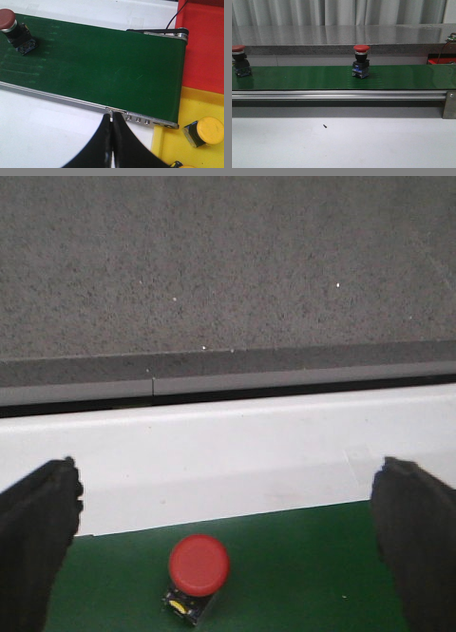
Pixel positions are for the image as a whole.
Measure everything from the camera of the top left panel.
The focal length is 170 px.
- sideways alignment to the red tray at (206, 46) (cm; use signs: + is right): 20.4
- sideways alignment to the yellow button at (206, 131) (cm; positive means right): 13.0
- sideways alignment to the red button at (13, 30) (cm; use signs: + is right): -15.5
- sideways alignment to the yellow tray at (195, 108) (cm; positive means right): 15.6
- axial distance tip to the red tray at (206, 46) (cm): 28.4
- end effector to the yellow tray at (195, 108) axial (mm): 192
